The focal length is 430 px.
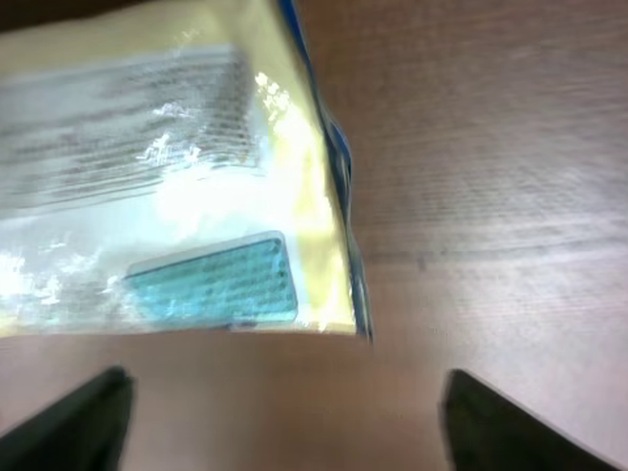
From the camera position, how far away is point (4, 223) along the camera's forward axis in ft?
0.437

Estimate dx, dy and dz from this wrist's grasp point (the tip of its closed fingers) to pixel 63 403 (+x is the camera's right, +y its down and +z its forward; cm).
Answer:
(-3.7, -0.5, -2.4)

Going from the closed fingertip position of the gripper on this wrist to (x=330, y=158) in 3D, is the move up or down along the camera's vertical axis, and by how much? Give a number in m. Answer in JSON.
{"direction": "up", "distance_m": 0.059}

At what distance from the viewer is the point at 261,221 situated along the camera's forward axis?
0.481 feet

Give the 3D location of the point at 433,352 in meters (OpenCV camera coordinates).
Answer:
(0.060, 0.059, 0.219)

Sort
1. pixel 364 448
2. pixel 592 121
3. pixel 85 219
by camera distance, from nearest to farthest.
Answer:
pixel 85 219, pixel 592 121, pixel 364 448

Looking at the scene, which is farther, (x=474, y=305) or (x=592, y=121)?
(x=474, y=305)

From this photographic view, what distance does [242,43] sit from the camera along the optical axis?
0.372ft

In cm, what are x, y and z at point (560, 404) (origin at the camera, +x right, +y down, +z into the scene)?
(13.4, 9.3, 24.0)

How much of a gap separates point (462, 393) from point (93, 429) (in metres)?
0.071

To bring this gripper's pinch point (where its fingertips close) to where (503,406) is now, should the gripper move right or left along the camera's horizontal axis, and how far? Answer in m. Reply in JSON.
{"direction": "right", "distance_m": 0.040}

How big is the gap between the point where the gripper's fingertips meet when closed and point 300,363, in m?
0.132

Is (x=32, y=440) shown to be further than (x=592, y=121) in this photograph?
No

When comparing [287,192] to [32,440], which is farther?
[287,192]

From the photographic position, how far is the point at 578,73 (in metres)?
0.148

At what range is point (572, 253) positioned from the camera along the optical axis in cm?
18.7

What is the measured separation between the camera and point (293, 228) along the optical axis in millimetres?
150

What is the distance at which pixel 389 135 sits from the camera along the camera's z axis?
158mm

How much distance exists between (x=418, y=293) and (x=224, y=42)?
0.136 m

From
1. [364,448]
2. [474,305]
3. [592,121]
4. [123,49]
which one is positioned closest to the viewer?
[123,49]

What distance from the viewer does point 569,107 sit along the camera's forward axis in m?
0.154

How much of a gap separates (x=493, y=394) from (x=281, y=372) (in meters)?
0.161

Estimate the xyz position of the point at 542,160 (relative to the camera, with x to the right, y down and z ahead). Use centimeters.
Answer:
(8.5, -2.8, 16.4)

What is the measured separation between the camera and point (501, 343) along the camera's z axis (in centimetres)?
21.6

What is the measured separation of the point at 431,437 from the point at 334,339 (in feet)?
0.330

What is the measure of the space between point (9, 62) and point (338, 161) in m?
0.104

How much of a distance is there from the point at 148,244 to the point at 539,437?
0.122m
